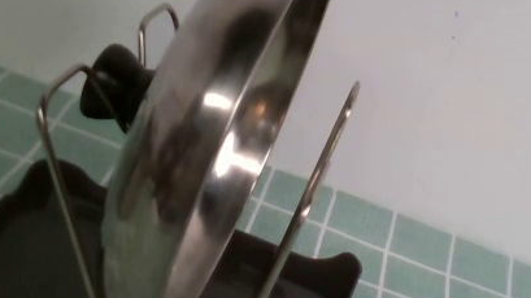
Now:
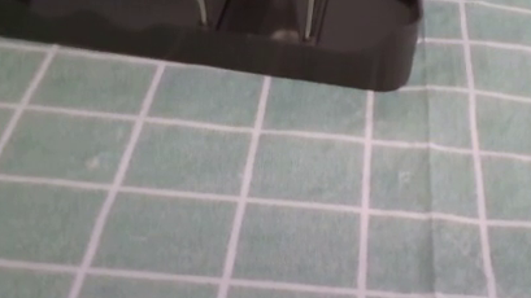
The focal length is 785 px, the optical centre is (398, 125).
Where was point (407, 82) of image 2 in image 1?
out of view
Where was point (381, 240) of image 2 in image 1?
out of view
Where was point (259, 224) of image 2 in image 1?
out of view
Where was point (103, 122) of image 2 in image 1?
out of view
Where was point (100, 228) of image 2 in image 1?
out of view
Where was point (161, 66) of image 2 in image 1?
out of view
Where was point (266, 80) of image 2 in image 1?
out of view
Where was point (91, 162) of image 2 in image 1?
out of view
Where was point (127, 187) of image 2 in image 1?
out of view
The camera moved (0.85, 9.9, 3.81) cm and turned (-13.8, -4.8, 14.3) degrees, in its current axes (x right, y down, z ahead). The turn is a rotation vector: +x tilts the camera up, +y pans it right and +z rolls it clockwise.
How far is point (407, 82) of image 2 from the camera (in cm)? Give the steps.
In image 1: out of view, so can't triangulate
Depth by eye ~ 37.9 cm
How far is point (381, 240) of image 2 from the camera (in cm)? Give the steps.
In image 1: out of view, so can't triangulate
Depth by eye ~ 30.5 cm
